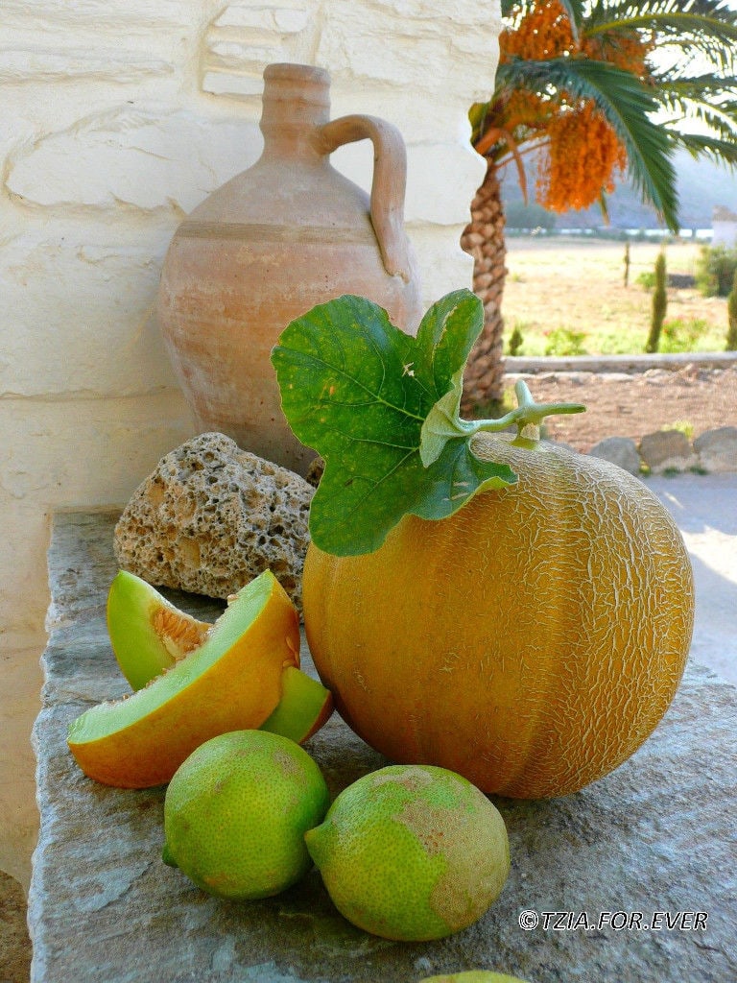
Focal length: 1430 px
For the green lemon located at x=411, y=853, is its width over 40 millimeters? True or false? true
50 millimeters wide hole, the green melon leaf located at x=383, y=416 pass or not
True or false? false
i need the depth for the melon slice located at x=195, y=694 645 millimeters
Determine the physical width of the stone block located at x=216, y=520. 117 millimeters
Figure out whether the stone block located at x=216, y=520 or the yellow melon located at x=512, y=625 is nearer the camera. the yellow melon
